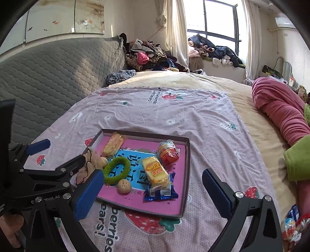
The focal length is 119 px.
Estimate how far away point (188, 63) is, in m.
1.946
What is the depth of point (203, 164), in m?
0.298
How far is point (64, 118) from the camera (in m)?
0.529
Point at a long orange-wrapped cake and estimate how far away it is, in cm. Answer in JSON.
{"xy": [113, 144], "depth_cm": 34.2}
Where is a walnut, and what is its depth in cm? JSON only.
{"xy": [124, 186], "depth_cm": 24.1}
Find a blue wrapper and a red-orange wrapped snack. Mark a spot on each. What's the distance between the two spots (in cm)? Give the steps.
Blue wrapper: at (160, 191), depth ≈ 23.0 cm
Red-orange wrapped snack: at (168, 152), depth ≈ 28.4 cm
Difference in the image plane ≈ 8.1 cm
Depth difference = 28.4 - 23.0 = 5.4 cm
Distance = √(difference in the image plane² + depth difference²) = √(8.1² + 5.4²) = 9.7 cm
